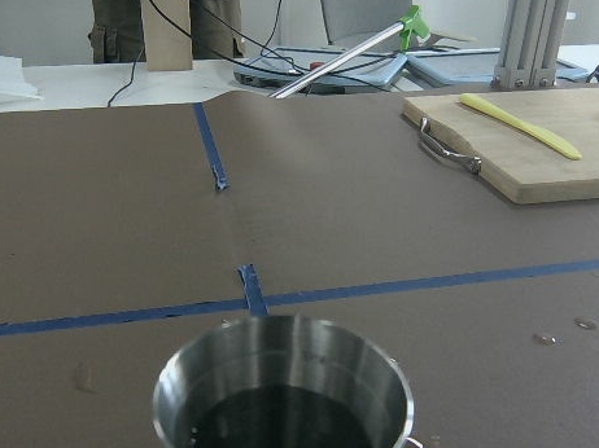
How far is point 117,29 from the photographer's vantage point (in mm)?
1474

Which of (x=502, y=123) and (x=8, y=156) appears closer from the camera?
(x=8, y=156)

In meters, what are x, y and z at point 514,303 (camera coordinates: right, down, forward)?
(0.121, 0.045, 0.345)

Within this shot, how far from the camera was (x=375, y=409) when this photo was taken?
12.7cm

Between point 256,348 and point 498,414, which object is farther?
point 498,414

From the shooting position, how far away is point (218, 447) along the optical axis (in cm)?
13.2

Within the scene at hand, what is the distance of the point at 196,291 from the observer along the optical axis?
0.348 meters

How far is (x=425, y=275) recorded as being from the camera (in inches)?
14.54

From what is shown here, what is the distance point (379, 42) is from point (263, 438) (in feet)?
3.740

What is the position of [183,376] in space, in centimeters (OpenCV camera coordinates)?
(-2.5, 3.2, 12.6)

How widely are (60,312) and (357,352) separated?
24.6 cm

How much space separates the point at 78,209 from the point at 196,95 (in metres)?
0.683

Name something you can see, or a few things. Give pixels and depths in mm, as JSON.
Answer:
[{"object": "wine", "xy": [280, 442], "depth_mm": 137}]

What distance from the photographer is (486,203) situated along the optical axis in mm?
459

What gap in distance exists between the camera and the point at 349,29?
2.209 m

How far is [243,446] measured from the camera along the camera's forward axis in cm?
13.5

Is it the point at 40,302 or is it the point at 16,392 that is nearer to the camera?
the point at 16,392

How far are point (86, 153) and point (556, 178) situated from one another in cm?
39.4
